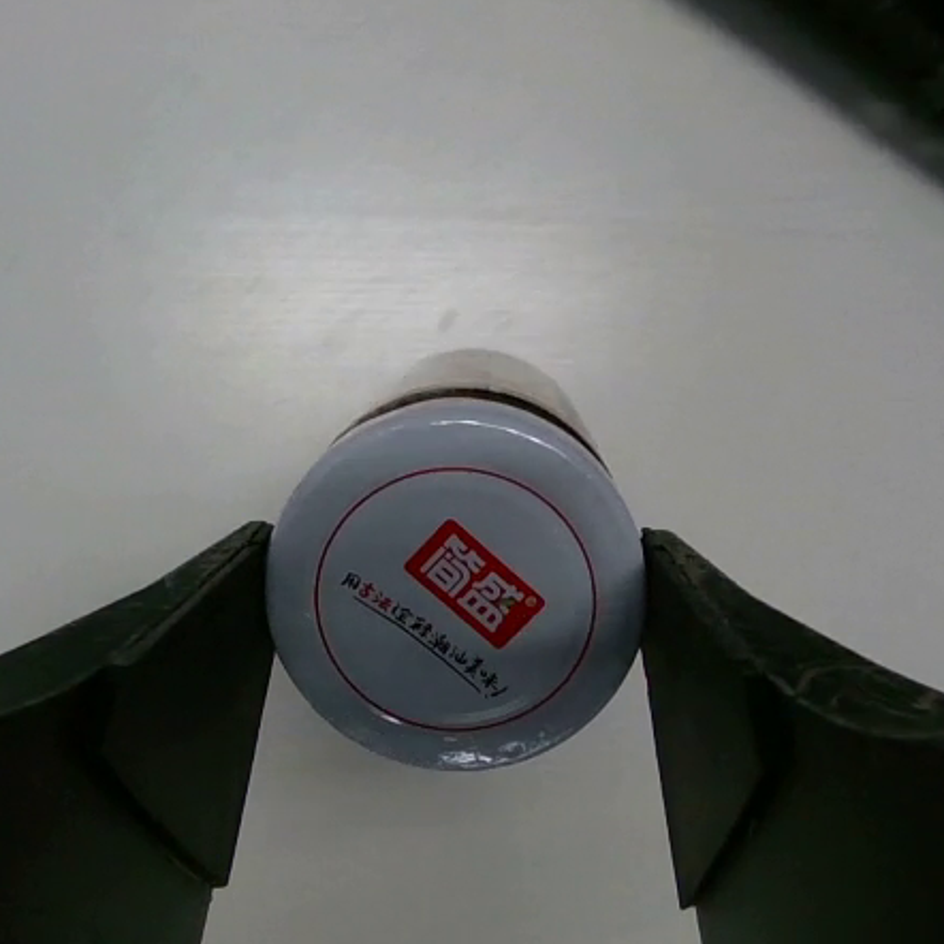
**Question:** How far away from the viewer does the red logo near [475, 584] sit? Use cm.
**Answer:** 12.8 cm

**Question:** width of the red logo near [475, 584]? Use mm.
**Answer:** 10 mm

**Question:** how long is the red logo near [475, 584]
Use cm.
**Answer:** 2.0 cm

